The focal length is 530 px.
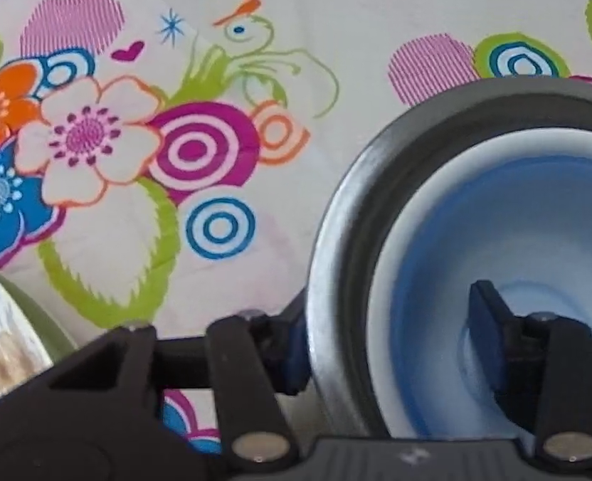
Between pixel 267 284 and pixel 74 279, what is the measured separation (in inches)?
3.06

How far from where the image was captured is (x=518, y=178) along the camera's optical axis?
134 millimetres

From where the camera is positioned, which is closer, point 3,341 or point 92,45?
point 3,341

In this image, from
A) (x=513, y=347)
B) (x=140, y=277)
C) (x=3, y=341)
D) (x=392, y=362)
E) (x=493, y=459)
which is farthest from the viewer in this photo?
(x=140, y=277)

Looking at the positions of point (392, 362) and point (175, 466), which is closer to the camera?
point (175, 466)

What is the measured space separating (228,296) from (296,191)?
2.03 inches

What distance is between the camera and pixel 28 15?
261 mm

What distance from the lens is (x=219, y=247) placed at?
20.4 cm

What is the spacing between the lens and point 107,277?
0.650ft

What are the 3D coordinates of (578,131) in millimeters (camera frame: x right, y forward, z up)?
(77, 129, 29)

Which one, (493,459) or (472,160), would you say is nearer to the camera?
(493,459)

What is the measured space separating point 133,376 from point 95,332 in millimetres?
112

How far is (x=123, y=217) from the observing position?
8.24 inches

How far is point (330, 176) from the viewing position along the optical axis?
21.8cm

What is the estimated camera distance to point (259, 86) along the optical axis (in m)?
0.238

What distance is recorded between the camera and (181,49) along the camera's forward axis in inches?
9.78

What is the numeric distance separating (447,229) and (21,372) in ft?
0.446

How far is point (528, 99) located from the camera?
136mm

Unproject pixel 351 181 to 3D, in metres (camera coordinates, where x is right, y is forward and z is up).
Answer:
(0.014, 0.132, 0.015)

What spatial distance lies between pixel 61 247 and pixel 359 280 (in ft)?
0.447

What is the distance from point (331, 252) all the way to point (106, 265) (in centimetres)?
11.2

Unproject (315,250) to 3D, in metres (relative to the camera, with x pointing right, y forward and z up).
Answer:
(0.005, 0.127, -0.002)

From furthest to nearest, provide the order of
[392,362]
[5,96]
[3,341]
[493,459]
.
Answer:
[5,96] → [3,341] → [392,362] → [493,459]
